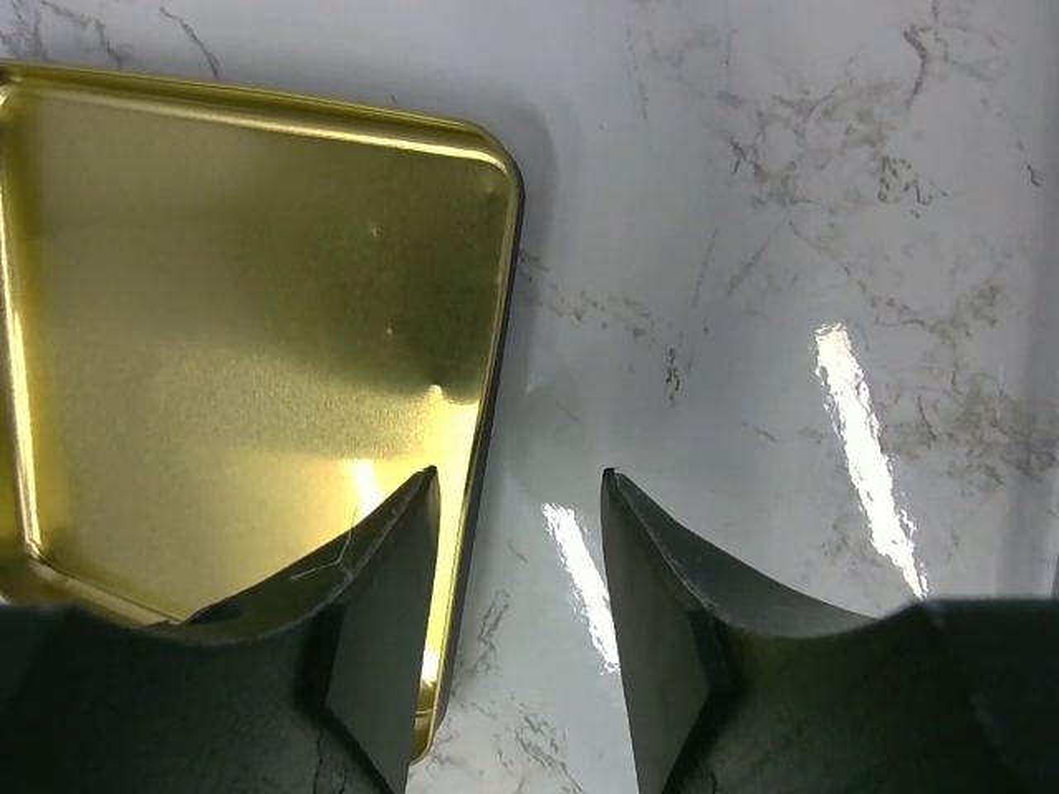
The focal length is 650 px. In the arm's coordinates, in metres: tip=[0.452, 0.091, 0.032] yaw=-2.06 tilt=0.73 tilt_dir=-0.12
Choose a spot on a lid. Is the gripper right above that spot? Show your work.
Lid: at (232, 331)
Spot straight below the gripper: (541, 465)
Offset right in the image ~ -0.090 m
Offset up in the image ~ 0.033 m
Image right, in the arm's axes = (cos(yaw), sin(yaw)) = (cos(-2.06), sin(-2.06)) = (-0.470, -0.883)
Image up, in the arm's axes = (-sin(yaw), cos(yaw)) = (0.883, -0.470)
Move = offset right * image right + offset up * image up = -0.090 * (-0.470, -0.883) + 0.033 * (0.883, -0.470) = (0.071, 0.064) m
Target = tip + move = (0.452, 0.091) + (0.071, 0.064) = (0.523, 0.155) m
Distance to move = sqrt(0.071**2 + 0.064**2) = 0.096 m
Lined up (within 0.02 m)? 0.096 >= 0.02, so no
